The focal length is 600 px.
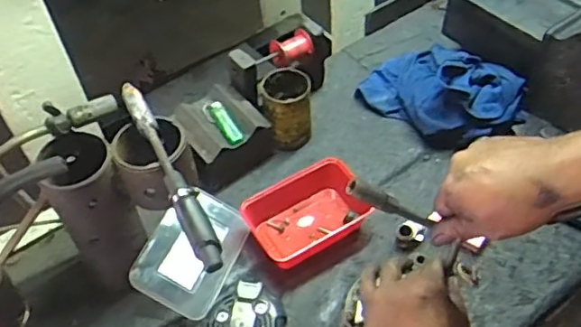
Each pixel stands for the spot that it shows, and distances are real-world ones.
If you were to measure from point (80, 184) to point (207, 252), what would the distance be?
0.635 ft

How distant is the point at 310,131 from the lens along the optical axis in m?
0.99

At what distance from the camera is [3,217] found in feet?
2.93

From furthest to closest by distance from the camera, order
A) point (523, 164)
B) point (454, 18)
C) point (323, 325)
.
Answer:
point (454, 18), point (323, 325), point (523, 164)

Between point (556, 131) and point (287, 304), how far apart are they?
1.612 feet

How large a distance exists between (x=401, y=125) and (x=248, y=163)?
0.27 m

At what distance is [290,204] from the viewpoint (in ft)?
3.00

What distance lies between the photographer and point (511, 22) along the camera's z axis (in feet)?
3.10

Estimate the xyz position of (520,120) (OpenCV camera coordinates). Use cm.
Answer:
(36.4, -6.8, 95.4)

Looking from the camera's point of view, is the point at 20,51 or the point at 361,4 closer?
the point at 20,51

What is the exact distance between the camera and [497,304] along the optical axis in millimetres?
802

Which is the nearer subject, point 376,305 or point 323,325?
point 376,305

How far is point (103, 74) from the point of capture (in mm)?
1582

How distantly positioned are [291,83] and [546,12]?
1.373 ft

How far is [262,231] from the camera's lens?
0.90 m

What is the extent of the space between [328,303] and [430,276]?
234mm

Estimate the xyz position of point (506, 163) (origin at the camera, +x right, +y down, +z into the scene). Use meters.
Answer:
(0.185, 0.000, 0.516)

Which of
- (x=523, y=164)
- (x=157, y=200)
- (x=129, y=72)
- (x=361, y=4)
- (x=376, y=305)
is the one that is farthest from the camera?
(x=129, y=72)

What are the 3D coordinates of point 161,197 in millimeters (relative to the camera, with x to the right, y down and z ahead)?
(-155, 41, 727)

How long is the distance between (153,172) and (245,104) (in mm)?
302

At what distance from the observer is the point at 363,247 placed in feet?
2.87

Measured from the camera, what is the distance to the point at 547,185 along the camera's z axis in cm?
48.9
